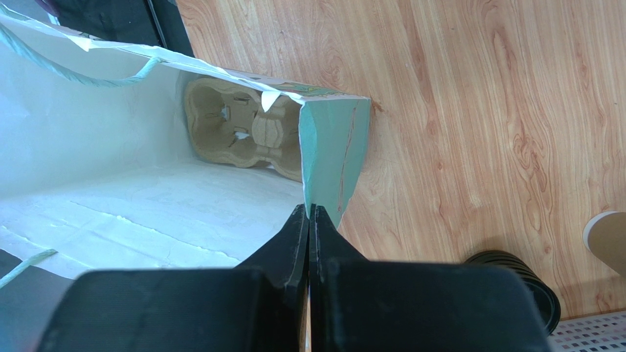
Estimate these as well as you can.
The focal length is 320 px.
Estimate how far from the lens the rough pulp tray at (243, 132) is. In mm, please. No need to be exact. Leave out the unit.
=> 386
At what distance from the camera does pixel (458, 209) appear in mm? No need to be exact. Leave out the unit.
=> 412
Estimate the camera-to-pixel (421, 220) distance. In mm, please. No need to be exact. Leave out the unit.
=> 420
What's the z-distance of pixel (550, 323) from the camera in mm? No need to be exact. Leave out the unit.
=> 349
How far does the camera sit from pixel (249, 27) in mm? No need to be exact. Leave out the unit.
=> 391
